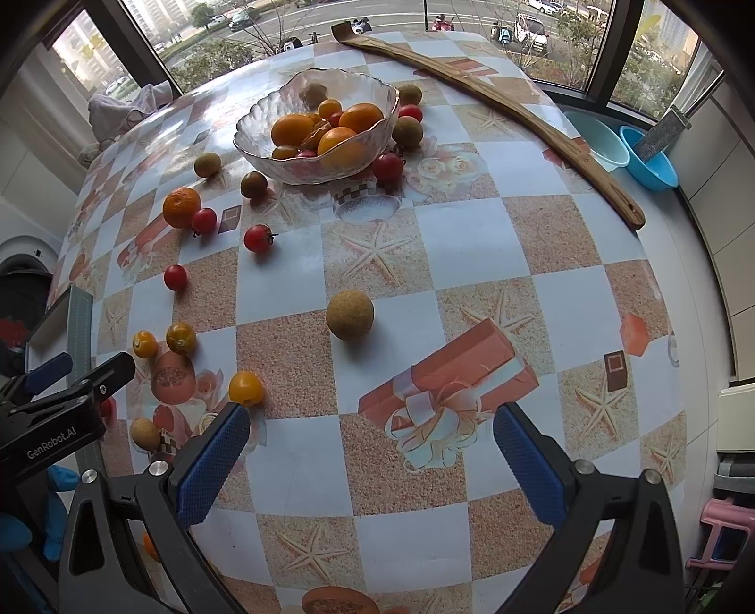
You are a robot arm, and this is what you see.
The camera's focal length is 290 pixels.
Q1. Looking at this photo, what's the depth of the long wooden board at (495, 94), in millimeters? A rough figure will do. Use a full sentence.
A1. The camera is 197 mm from the long wooden board at (495, 94).

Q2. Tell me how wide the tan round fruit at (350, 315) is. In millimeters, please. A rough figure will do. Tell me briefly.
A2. Something like 25 mm.

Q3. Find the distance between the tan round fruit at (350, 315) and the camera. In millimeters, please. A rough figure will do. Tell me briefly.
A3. About 149 mm.

